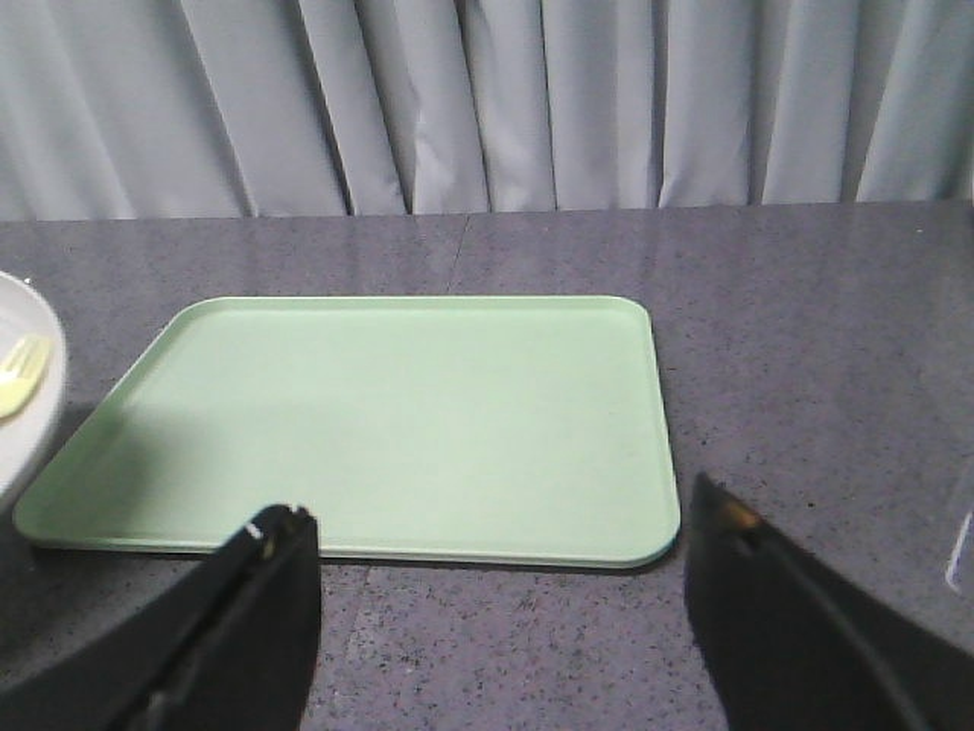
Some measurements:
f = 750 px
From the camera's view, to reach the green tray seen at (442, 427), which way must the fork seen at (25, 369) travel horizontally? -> right
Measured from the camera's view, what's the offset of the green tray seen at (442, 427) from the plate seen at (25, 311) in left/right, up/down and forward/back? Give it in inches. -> right: 8.9, down: 2.8 and forward: 2.6
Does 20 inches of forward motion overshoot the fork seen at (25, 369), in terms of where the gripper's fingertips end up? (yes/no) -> Yes
